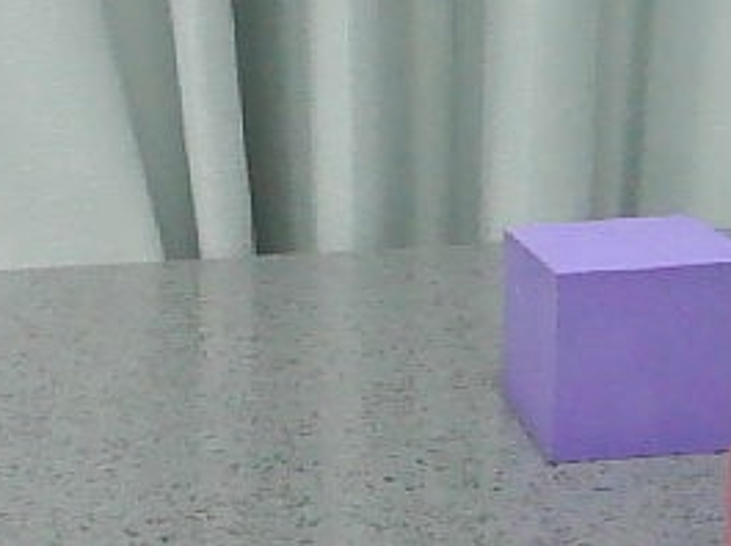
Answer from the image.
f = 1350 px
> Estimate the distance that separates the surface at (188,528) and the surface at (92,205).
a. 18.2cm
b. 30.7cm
b
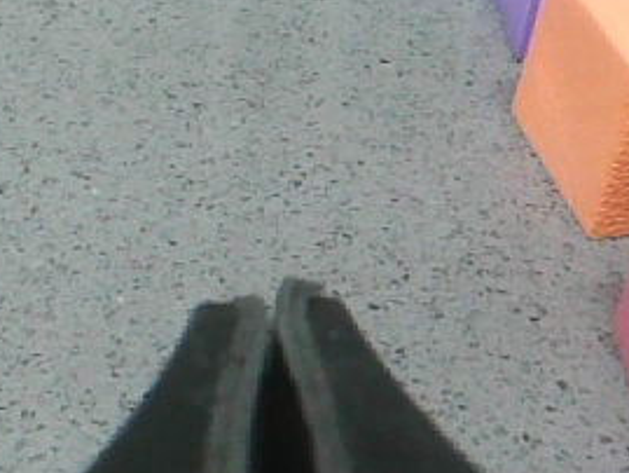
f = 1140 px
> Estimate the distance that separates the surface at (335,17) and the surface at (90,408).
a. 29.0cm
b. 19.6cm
b
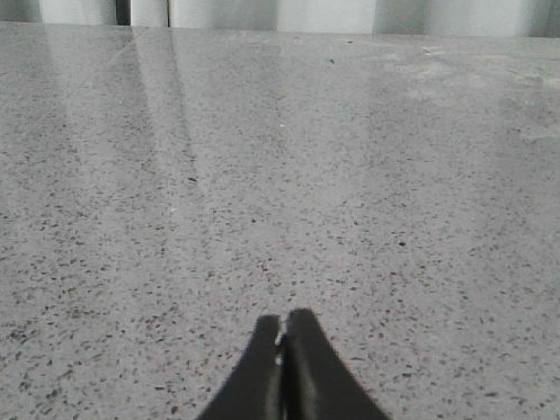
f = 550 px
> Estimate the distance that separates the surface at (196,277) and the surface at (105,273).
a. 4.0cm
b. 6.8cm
a
